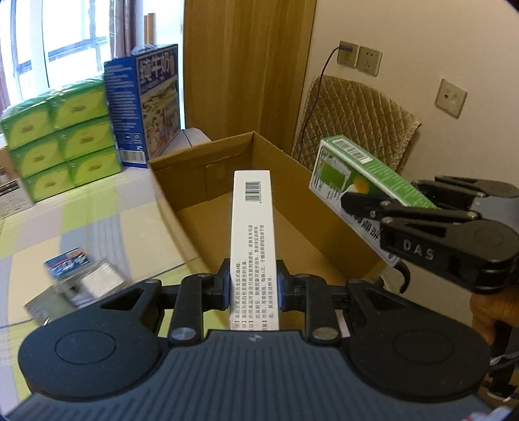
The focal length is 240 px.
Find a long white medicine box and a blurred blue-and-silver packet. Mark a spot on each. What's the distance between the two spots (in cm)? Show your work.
Long white medicine box: at (252, 233), depth ≈ 14.1 cm
Blurred blue-and-silver packet: at (78, 272), depth ≈ 29.2 cm
Gap in the image plane ≈ 28.6 cm
Depth gap = 29.2 - 14.1 = 15.1 cm
Distance = sqrt(gap in the image plane^2 + depth gap^2) = sqrt(28.6^2 + 15.1^2) = 32.3 cm
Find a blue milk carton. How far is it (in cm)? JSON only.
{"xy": [152, 104], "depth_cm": 49.7}
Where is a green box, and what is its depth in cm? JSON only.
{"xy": [354, 181], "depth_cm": 18.2}
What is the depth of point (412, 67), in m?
0.507
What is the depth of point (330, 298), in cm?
8.1
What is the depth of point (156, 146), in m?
0.564
